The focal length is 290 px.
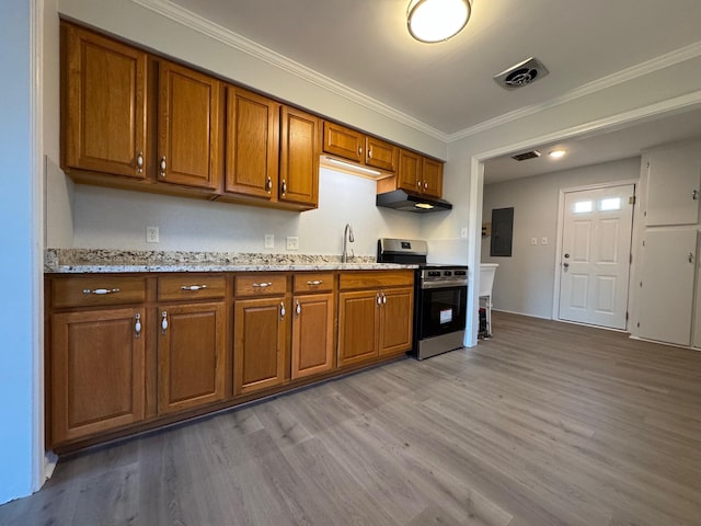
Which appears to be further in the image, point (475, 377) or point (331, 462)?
point (475, 377)

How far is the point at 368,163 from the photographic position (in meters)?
2.75

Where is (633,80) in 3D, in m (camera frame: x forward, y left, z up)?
(2.16, -2.13, 1.37)

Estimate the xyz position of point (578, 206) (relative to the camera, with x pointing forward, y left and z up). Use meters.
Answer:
(4.48, -3.56, 0.88)

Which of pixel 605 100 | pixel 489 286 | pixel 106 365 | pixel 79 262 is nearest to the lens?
pixel 106 365

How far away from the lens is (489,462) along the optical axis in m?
1.40

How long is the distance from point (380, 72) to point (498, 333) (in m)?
3.37

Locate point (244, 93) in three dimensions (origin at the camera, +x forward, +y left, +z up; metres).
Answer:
(2.01, 0.74, 1.19)

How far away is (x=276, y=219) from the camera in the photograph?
2.48 metres

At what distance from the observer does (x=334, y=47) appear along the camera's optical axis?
2.01 m

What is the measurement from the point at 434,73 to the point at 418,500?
2728 mm

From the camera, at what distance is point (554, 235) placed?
471cm

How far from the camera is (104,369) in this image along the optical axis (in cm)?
139

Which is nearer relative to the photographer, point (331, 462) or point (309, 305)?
point (331, 462)

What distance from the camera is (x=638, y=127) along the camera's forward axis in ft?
10.1

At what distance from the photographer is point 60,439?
51.2 inches

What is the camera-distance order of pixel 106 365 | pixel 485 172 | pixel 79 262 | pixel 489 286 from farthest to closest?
pixel 485 172, pixel 489 286, pixel 79 262, pixel 106 365

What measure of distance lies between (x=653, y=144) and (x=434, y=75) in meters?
3.27

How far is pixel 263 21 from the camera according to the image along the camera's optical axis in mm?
1803

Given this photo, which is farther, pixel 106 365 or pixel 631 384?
pixel 631 384

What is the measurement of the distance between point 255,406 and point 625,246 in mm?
5117

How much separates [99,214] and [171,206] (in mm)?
396

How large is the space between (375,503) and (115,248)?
2039mm
